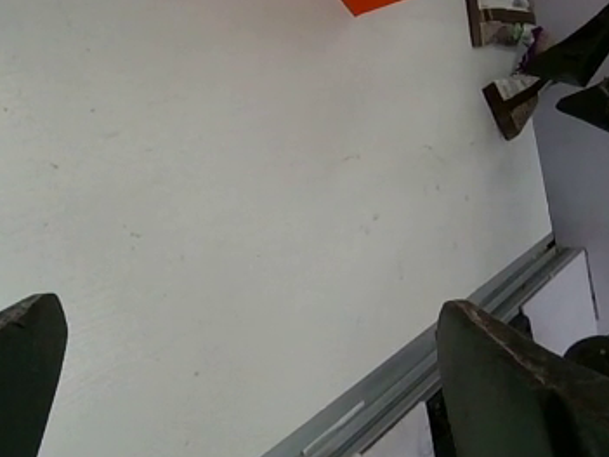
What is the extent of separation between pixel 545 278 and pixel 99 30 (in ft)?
1.90

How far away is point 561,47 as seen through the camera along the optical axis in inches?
24.62

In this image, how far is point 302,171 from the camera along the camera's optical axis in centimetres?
46.5

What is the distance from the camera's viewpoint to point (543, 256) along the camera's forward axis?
809 millimetres

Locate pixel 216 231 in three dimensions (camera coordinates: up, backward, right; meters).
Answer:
(-0.002, -0.401, -0.053)

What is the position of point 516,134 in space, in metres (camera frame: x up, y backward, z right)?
(0.095, -0.701, 0.214)

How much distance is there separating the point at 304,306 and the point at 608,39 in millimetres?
357

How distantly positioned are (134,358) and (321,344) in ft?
0.51

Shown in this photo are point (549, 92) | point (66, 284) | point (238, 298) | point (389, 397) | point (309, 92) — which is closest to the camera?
point (66, 284)

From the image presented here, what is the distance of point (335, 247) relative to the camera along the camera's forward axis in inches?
19.15

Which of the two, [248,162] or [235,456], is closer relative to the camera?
[235,456]

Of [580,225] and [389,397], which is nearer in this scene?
[389,397]

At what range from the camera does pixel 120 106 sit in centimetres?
35.6

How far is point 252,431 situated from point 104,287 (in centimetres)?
13.7

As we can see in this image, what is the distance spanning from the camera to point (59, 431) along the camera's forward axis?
1.038 ft

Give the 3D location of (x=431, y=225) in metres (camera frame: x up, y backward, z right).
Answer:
(0.003, -0.587, 0.107)

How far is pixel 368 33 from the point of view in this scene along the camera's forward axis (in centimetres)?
53.6

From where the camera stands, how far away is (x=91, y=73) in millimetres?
343

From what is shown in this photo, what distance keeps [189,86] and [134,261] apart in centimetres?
10.9

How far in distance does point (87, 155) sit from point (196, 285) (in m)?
0.10

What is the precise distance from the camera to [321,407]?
463 mm

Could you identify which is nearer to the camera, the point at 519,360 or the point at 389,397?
the point at 519,360

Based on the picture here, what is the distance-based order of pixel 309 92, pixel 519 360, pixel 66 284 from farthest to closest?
pixel 309 92, pixel 66 284, pixel 519 360
